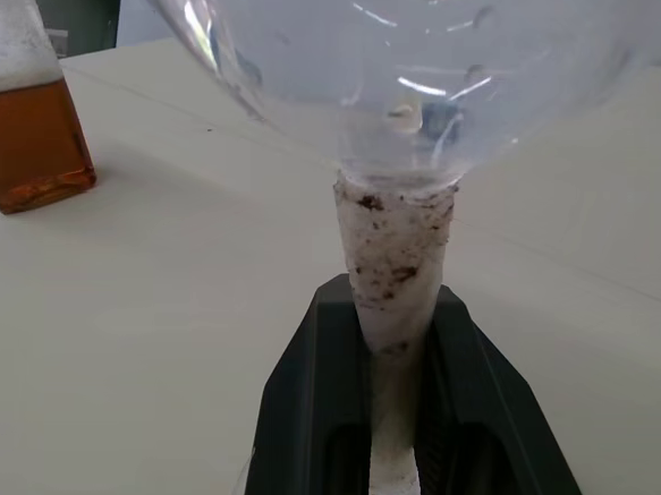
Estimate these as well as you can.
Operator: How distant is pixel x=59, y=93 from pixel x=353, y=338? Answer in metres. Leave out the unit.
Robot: 0.228
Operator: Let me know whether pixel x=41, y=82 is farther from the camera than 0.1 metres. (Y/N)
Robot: Y
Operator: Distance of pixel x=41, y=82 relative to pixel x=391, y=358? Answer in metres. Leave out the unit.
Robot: 0.229
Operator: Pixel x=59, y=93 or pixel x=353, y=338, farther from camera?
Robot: pixel x=59, y=93
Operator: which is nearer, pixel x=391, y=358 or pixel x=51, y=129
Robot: pixel x=391, y=358
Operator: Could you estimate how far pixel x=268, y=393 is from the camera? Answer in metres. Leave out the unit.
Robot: 0.061
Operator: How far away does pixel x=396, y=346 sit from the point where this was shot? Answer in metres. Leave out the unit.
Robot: 0.067
